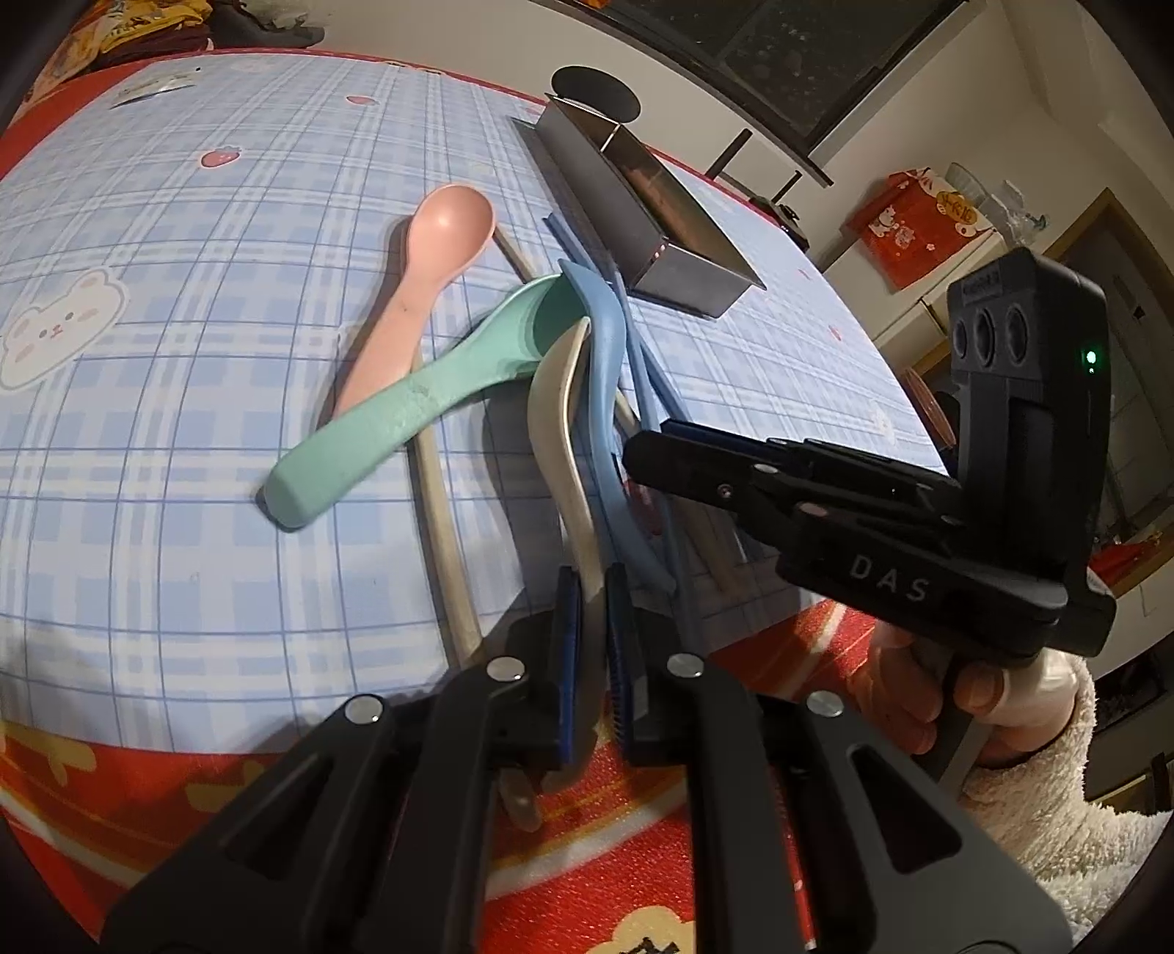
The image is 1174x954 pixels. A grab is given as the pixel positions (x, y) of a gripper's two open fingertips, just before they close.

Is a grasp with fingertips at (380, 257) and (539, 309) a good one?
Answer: Yes

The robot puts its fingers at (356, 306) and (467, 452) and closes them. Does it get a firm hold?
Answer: Yes

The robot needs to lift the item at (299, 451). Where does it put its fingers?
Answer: [[349, 294], [517, 371]]

